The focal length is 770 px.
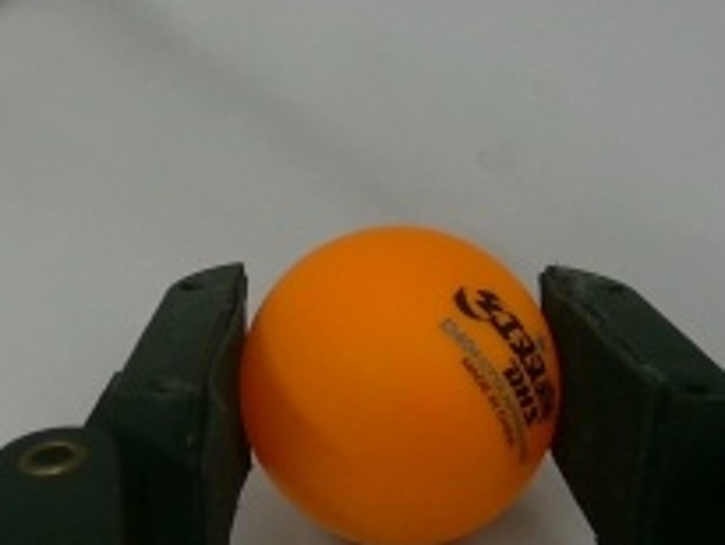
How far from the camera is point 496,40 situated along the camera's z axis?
163mm

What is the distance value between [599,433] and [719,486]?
0.041 feet

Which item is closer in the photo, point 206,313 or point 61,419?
point 206,313

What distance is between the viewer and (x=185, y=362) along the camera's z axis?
74 mm

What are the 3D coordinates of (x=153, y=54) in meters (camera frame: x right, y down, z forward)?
(-0.045, -0.046, 0.162)

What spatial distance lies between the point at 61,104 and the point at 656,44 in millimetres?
124

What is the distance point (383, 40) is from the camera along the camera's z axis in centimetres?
16.4

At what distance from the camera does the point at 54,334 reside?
13.2cm

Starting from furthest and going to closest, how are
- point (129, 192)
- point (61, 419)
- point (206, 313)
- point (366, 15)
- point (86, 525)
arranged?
point (366, 15)
point (129, 192)
point (61, 419)
point (206, 313)
point (86, 525)

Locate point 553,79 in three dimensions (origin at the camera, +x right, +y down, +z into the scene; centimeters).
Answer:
(3.9, -3.9, 15.8)

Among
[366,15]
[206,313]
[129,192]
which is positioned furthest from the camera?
[366,15]

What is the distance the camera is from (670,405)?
0.068 meters

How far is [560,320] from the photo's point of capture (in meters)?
0.088

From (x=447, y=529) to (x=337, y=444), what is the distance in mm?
15

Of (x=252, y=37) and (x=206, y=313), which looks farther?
(x=252, y=37)

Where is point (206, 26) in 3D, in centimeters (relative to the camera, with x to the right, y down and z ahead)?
(-3.4, -5.3, 16.6)

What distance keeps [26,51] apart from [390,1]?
0.080 m

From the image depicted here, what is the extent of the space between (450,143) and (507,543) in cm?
7.5

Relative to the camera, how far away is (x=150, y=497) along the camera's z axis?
67 millimetres

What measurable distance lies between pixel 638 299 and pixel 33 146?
0.119m

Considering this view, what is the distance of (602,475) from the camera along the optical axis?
0.078m

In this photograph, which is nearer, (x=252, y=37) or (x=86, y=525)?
(x=86, y=525)

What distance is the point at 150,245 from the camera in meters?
0.140
